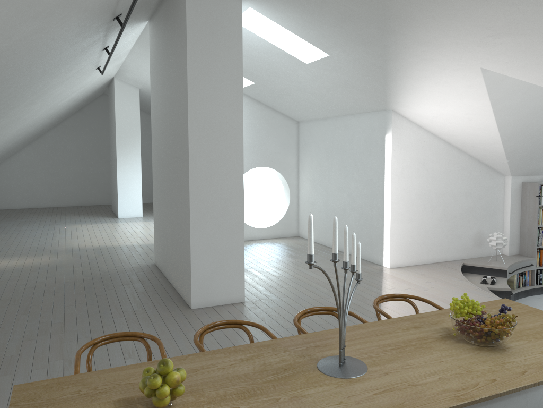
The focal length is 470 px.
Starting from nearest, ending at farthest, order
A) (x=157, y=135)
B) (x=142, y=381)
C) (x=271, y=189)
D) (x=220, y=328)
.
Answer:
1. (x=142, y=381)
2. (x=220, y=328)
3. (x=157, y=135)
4. (x=271, y=189)

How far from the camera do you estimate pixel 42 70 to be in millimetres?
5948

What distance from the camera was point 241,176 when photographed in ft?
19.6

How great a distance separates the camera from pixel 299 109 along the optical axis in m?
9.66

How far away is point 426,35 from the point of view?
16.5 ft

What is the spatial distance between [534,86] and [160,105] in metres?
5.17

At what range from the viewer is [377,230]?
26.5ft

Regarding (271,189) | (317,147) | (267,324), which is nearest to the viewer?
(267,324)

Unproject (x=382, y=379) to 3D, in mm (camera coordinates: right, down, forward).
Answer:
(554, 942, 2344)

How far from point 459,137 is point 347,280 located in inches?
118

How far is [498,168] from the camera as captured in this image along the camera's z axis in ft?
27.7

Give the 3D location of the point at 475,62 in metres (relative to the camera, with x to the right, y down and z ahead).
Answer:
(2.26, -1.41, 5.20)

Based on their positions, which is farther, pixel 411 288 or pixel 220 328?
pixel 411 288

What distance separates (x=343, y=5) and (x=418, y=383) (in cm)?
405

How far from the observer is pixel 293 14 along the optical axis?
5731mm

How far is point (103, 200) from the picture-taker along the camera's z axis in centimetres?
1766

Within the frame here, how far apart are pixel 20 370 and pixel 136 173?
1030 centimetres

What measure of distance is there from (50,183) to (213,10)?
13.5m

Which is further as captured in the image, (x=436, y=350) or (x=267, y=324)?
(x=267, y=324)

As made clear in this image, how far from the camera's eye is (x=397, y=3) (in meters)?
4.67

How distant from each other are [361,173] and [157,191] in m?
3.59

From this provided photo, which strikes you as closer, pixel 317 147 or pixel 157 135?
pixel 157 135

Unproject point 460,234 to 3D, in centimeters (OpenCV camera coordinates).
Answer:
(338, 80, 840)
